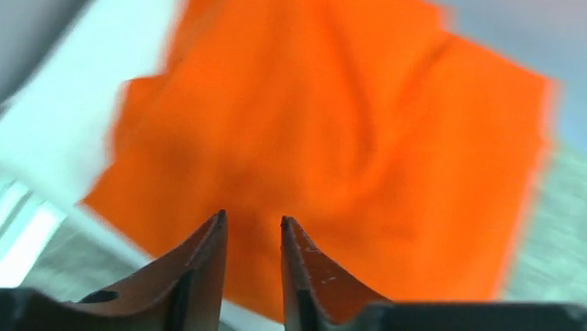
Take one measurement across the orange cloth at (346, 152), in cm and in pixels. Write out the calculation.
Real span ≈ 22.3 cm
Opposite edges: (171, 52), (510, 246)
Span in the image = sqrt((510 - 171)^2 + (246 - 52)^2) = 391 px
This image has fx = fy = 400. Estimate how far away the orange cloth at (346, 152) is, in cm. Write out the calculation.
Depth = focal length * real span / span in the image = 400 * 22.3 / 391 = 22.8 cm
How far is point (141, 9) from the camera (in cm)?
21.1
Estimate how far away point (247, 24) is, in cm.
20.4
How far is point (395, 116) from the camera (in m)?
0.230
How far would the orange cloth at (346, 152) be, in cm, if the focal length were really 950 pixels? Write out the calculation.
Depth = focal length * real span / span in the image = 950 * 22.3 / 391 = 54.2 cm
